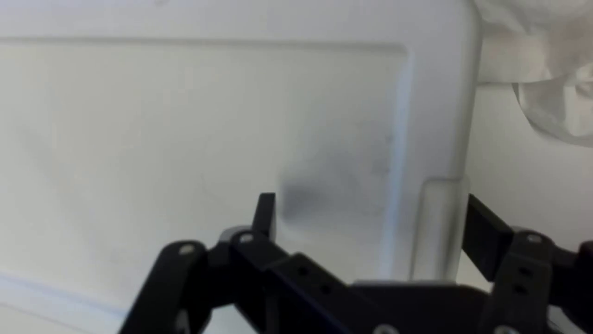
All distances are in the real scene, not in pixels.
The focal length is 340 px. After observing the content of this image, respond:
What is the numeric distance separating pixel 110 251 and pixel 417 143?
19.2cm

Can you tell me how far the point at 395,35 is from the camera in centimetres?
13.0

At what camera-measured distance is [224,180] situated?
17.4 centimetres

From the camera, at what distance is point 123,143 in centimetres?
18.6

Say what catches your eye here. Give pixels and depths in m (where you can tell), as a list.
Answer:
- clear latch (435, 228)
- lid (185, 115): 0.171 m

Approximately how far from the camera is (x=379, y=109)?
142 millimetres

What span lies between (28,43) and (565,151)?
0.33 metres

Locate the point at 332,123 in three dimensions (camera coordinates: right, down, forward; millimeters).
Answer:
(15, -20, 150)

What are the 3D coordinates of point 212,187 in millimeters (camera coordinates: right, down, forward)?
(-45, 10, 177)

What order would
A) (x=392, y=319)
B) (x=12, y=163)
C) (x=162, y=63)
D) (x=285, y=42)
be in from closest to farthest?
(x=392, y=319) → (x=285, y=42) → (x=162, y=63) → (x=12, y=163)

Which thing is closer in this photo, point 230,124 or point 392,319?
point 392,319

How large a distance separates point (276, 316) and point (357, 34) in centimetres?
10.6

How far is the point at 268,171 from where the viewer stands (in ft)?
0.54

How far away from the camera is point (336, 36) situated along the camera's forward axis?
0.450 ft

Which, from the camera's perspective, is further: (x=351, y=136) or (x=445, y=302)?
(x=351, y=136)

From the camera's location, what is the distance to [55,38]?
18.2 centimetres

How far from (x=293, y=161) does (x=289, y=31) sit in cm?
5.7

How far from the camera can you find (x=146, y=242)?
201 millimetres
